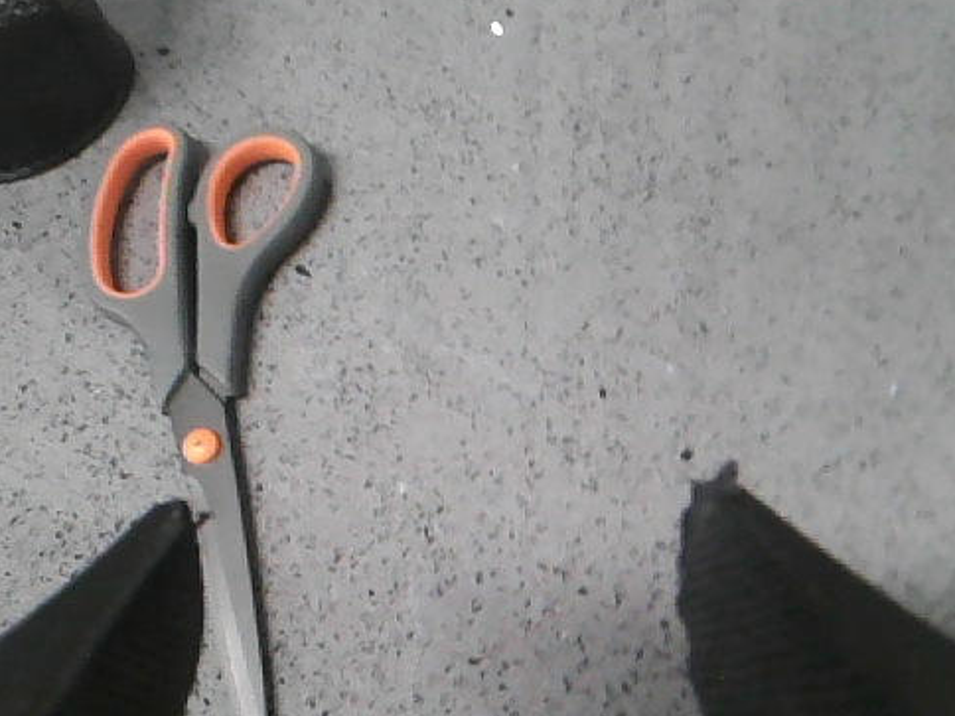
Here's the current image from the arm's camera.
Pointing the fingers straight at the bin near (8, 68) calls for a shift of 14.1 cm to the left and 3.0 cm up.
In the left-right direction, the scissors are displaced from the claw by 7.2 cm to the left.
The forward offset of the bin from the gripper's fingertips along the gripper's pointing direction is 22.9 cm.
